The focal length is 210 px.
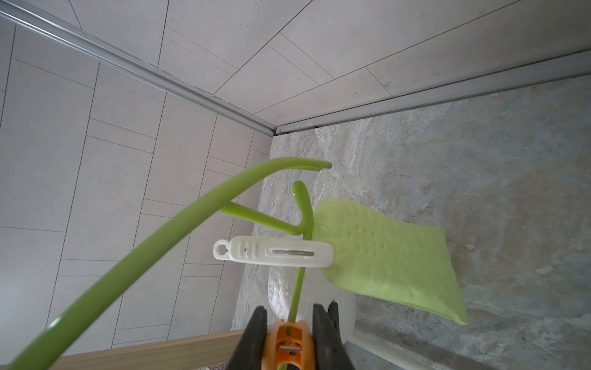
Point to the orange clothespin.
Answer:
[288,342]

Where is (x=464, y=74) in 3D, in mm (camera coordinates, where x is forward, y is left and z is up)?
(270, -234, 148)

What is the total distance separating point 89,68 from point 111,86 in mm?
45

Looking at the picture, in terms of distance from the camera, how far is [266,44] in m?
0.32

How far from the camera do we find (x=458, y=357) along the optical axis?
0.23 m

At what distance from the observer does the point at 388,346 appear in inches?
11.31

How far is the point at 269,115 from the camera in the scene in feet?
1.97

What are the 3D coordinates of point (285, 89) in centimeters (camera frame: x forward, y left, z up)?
(43.8, 0.1, 21.1)

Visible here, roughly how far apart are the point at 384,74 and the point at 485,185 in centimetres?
19.7

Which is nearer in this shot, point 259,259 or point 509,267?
point 259,259

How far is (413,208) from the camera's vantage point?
29.4cm

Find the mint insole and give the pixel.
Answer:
(383, 259)

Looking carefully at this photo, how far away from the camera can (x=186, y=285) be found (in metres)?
0.64

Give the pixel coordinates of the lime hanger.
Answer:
(160, 230)

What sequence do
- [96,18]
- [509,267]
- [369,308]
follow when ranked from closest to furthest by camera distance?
[509,267], [369,308], [96,18]

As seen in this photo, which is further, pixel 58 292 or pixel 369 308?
pixel 58 292

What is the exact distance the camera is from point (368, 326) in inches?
12.38

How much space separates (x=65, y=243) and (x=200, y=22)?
0.54 metres

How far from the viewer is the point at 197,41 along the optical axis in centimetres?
36.1

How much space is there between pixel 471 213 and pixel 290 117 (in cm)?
45.3
